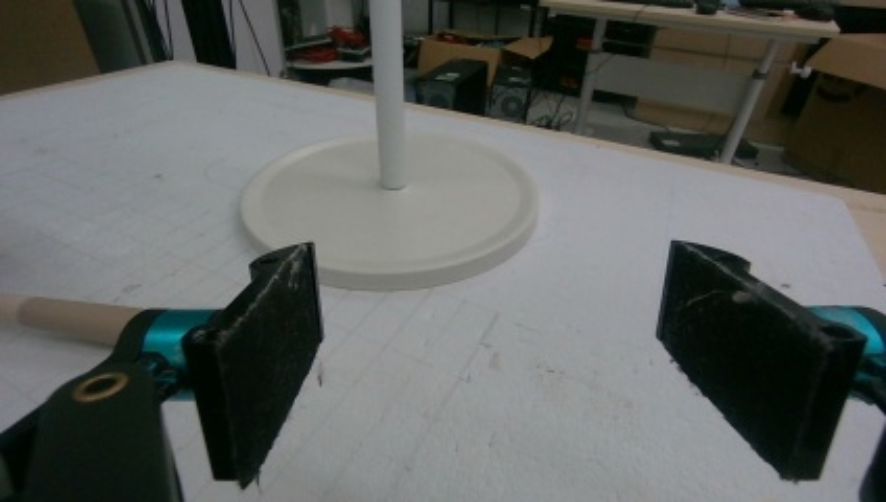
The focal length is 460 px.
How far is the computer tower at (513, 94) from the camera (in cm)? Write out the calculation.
Real size ≈ 15.5 cm
Opposite edges: (490, 90), (529, 97)
Size in pixels = √((529 - 490)² + (97 - 90)²) = 40 px
Distance from the camera = focal length × real size / size in pixels = 460 × 15.5 / 40 = 178.2 cm
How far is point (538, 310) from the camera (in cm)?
24.1
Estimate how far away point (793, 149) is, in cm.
206.4
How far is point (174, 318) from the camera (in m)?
0.07
